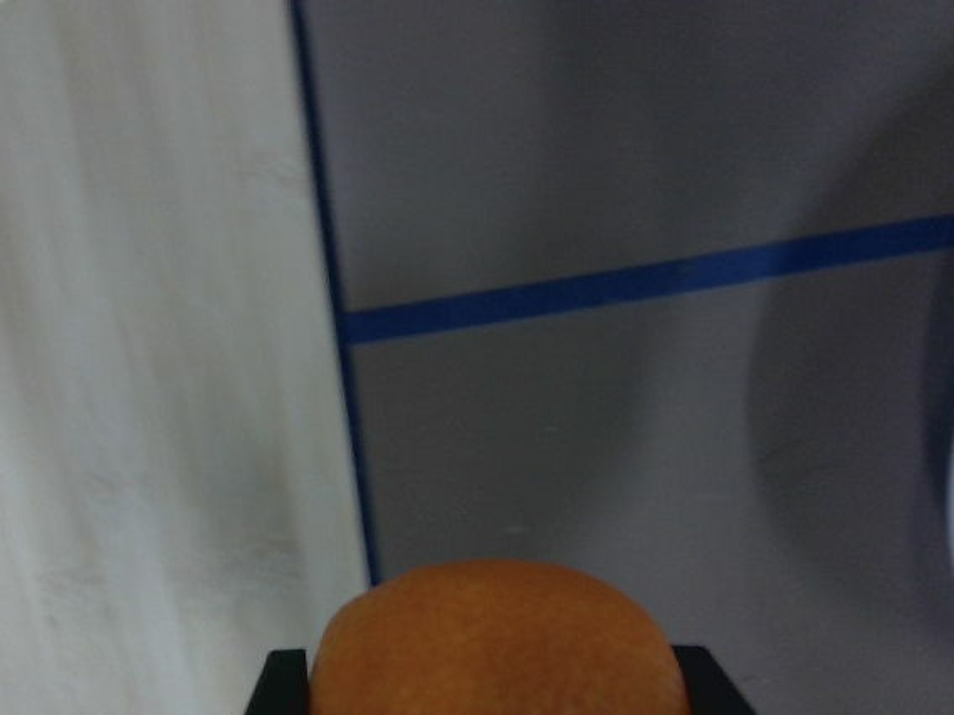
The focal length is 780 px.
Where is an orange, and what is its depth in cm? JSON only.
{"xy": [477, 680], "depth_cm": 12.7}
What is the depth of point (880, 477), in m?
0.25
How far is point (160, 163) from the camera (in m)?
0.20
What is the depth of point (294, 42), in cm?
19.6
